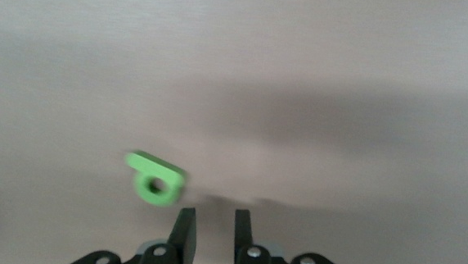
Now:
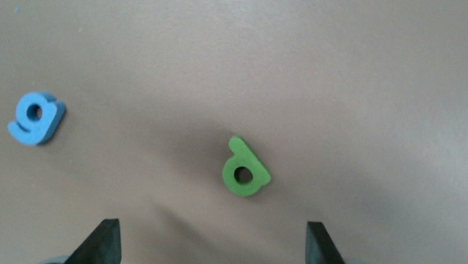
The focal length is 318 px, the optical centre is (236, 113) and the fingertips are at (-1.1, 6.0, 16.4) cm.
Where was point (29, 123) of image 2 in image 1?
out of view
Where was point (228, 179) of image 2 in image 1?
[146, 195]
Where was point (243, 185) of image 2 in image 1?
[163, 194]
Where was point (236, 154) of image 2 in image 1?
[140, 169]
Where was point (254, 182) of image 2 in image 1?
[172, 187]
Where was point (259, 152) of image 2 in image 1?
[163, 157]
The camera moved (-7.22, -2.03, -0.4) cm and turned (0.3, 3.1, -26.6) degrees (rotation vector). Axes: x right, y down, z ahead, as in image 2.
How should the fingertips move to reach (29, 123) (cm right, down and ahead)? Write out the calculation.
Match in image 1: out of view, so can't triangulate
Depth ≈ 18.8 cm
Right of the camera ≈ -12.4 cm
Down from the camera ≈ 0.6 cm
From the fingertips = (right, down, depth) - fingertips = (-12.4, 0.6, 18.8) - (-1.1, 6.0, 16.4) = (-11.3, -5.4, 2.4) cm
If I closed now, would that point be between the fingertips? no
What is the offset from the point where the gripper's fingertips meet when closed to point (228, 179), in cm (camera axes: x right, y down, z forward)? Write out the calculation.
Match in image 1: (146, 195)
Lens distortion: small
Without the rotation = (146, 195) rotated by (-0.3, -3.1, 26.6) degrees = (99, 144)
Parallax in x = 99 - 228 = -129 px
Pixels from centre = 99 - 236 = -137 px
Depth = (focal length * move right - pixels from centre * move ahead) / parallax = (318 * (-7.22) - (-137) * (-0.4)) / (-129) = (-2295.96 - 54.8) / (-129) = -2350.76 / (-129) = 18.2 cm
Right of the camera = (x - centre x) * depth / focal length = (228 - 236) * 18.2 / 318 = -0.5 cm
Down from the camera = (y - centre y) * depth / focal length = (179 - 113) * 18.2 / 318 = 3.8 cm
From the fingertips = (right, down, depth) - fingertips = (-0.5, 3.8, 18.2) - (-1.1, 6.0, 16.4) = (0.6, -2.2, 1.8) cm
If I closed now, would that point be between the fingertips? no
